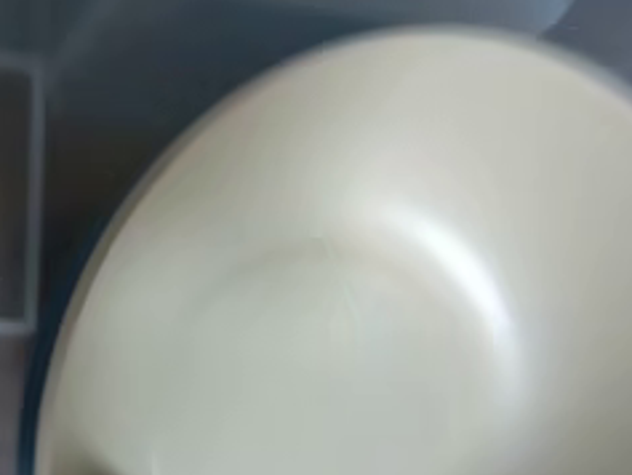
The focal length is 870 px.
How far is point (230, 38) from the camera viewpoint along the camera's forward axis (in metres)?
0.209

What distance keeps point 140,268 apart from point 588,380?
0.383ft

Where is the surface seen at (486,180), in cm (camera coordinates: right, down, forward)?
(3.8, -1.3, 21.2)

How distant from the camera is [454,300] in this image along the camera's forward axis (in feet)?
0.789

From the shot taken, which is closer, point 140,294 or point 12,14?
point 140,294

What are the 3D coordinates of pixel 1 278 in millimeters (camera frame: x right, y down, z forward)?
(-85, 11, 224)

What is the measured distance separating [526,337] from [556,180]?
4.8 centimetres

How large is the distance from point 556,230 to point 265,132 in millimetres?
79

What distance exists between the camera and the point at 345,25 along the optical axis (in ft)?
0.661

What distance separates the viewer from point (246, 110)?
168 millimetres

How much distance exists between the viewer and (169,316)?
208mm

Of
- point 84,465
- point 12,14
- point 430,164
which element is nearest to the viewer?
point 84,465

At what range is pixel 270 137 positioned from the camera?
0.185m

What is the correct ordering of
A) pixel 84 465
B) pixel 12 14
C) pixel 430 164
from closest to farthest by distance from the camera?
1. pixel 84 465
2. pixel 430 164
3. pixel 12 14

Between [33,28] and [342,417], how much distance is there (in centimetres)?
13.8

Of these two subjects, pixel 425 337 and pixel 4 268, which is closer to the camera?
pixel 4 268

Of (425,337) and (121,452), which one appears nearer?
(121,452)

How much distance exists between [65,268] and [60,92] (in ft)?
0.161

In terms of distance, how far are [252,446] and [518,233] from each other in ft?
0.282

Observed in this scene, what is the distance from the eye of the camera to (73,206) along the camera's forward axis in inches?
9.27

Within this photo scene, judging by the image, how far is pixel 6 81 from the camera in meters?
0.230

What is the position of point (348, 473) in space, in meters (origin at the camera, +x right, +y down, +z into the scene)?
(0.008, 0.065, 0.241)

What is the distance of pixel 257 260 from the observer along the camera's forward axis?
21.7 centimetres
